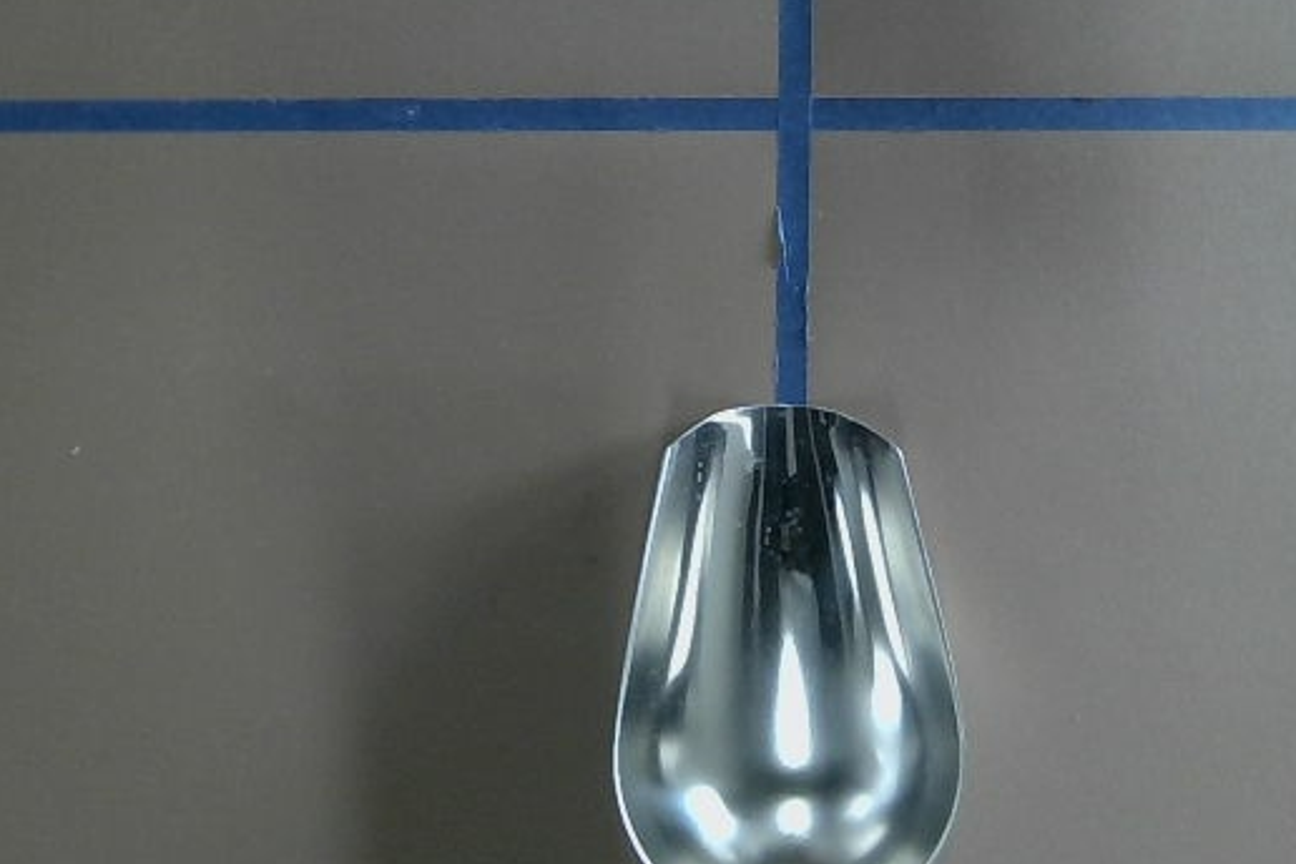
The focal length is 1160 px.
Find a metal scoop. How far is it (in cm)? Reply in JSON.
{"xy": [789, 717], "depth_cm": 33.2}
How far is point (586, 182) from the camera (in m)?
0.358
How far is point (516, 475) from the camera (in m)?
0.361
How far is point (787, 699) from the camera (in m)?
0.332
